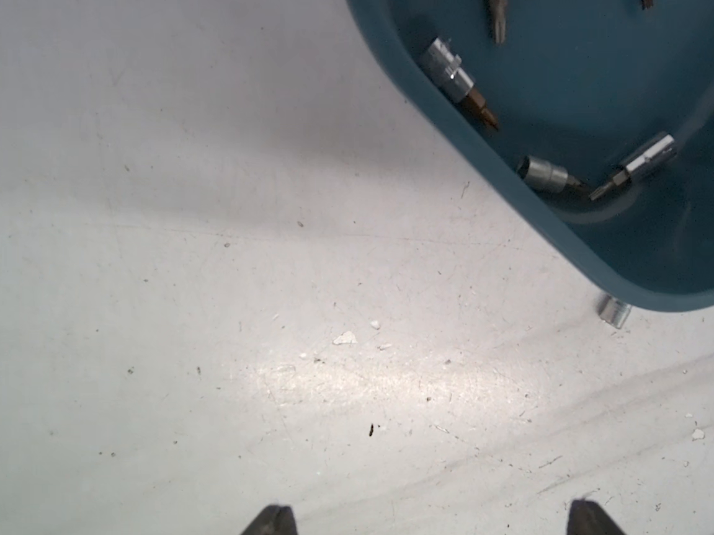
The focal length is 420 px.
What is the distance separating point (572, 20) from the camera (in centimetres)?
14.8

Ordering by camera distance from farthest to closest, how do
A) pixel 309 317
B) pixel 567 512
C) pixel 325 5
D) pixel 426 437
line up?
pixel 567 512, pixel 426 437, pixel 309 317, pixel 325 5

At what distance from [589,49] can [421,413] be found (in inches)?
6.21

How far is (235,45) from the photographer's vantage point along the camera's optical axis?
0.480 feet

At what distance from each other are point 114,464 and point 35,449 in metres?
0.03

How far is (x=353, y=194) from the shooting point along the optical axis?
0.530 ft

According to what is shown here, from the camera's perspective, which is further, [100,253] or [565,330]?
[565,330]

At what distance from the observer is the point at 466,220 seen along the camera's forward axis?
167 millimetres

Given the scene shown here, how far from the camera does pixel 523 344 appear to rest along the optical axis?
18.5 cm

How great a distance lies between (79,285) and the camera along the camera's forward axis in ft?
0.54

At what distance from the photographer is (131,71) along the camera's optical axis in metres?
0.15

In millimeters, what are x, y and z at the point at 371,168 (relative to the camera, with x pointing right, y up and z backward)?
(7, 34, -159)

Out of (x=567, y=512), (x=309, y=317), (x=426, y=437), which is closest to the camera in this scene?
(x=309, y=317)

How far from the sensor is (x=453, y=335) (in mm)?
181

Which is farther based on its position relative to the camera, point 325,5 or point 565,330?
point 565,330

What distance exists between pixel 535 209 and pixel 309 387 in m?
0.12

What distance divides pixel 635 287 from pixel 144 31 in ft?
0.55

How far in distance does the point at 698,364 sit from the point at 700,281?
11.8cm

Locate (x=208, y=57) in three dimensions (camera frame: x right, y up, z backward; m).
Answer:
(-0.047, 0.064, -0.147)

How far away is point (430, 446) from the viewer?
0.640 ft

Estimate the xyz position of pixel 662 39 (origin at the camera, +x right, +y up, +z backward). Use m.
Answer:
(0.120, 0.084, -0.152)

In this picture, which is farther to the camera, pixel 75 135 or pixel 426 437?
pixel 426 437

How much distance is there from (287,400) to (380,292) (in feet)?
0.20
